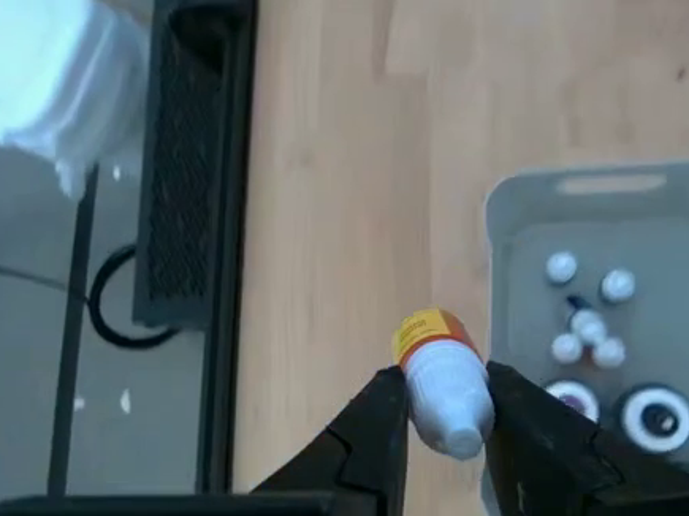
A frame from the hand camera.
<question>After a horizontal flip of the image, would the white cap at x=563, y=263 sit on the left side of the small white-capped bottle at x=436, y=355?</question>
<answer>yes</answer>
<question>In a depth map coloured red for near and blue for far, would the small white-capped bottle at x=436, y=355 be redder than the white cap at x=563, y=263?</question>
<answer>yes</answer>
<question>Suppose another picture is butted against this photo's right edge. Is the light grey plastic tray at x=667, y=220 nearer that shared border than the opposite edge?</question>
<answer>yes</answer>
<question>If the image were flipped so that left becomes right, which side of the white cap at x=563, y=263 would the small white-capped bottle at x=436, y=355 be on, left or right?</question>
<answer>right</answer>
